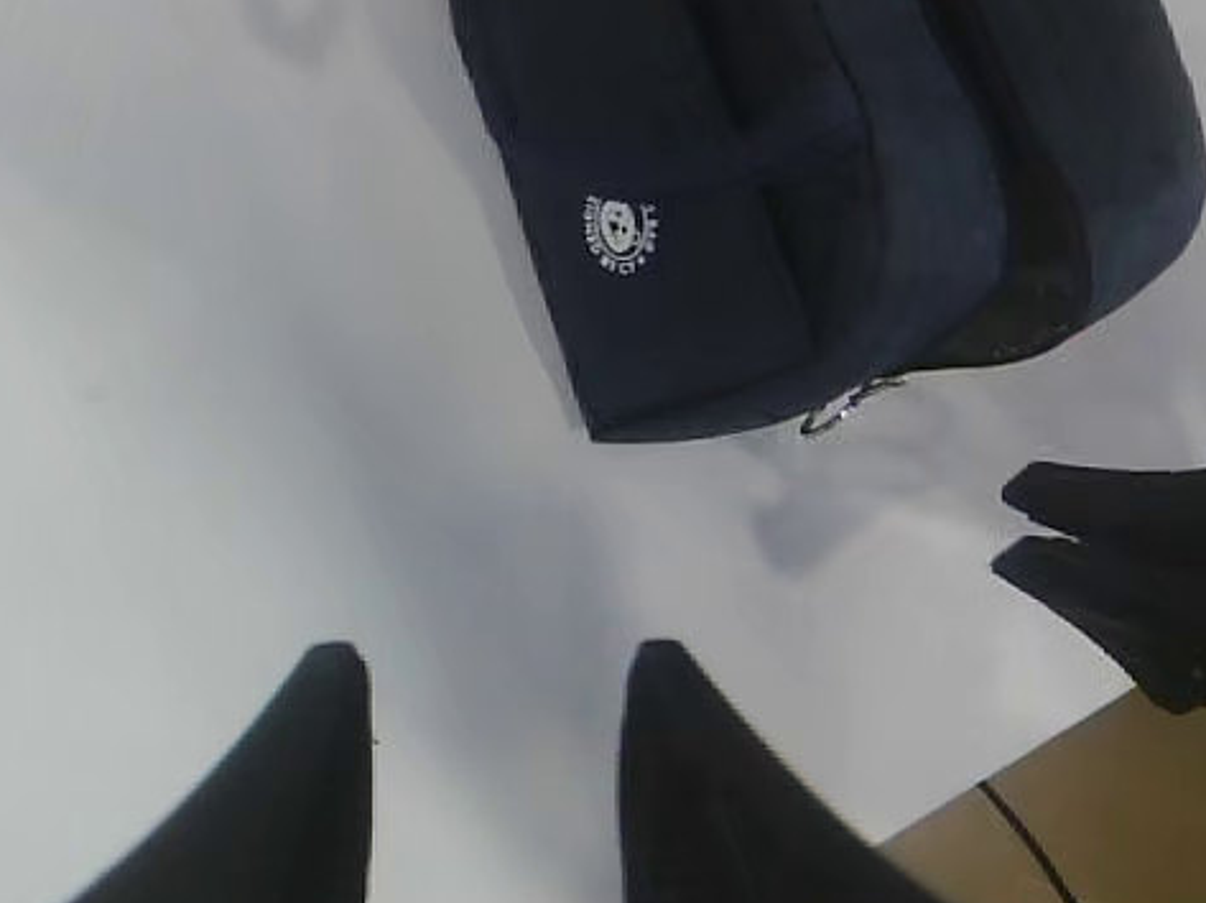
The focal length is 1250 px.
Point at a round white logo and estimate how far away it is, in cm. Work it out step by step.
Pixel: (620, 233)
Edges: (620, 202), (620, 274)
Size in the image = 274 - 202 = 72 px
Actual size: about 2.4 cm
Distance = focal length * actual size / size in the image = 1250 * 2.4 / 72 = 41.7 cm
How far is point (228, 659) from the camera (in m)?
0.423
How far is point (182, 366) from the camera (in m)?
0.436
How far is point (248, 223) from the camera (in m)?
0.452
